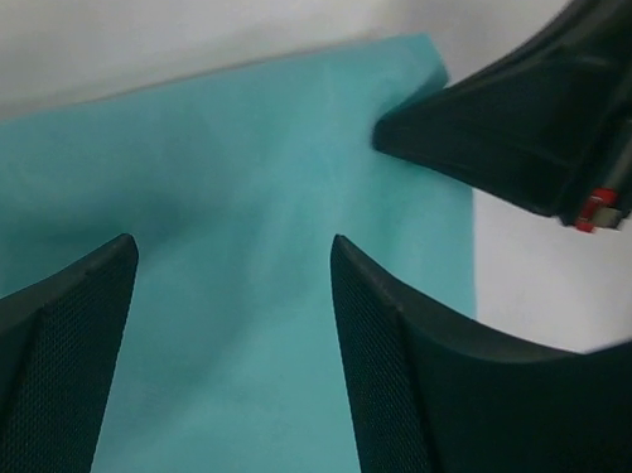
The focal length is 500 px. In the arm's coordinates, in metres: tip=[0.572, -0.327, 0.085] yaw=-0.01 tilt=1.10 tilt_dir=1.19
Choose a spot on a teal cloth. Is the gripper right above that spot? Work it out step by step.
Teal cloth: pixel (234, 170)
Spot straight below the gripper: (181, 241)
Error right in the image ≈ 0.021 m
Error up in the image ≈ 0.027 m
Image right, in the arm's axes = (cos(yaw), sin(yaw)) = (cos(-0.01), sin(-0.01)) = (1.000, -0.010)
Image up, in the arm's axes = (-sin(yaw), cos(yaw)) = (0.010, 1.000)
Move = error right × image right + error up × image up = 0.021 × (1.000, -0.010) + 0.027 × (0.010, 1.000) = (0.021, 0.027) m
Target = tip + move = (0.572, -0.327) + (0.021, 0.027) = (0.593, -0.300) m
Length of the move = √(0.021² + 0.027²) = 0.034 m
Lined up (within 0.02 m)? 0.034 ≥ 0.02, so no
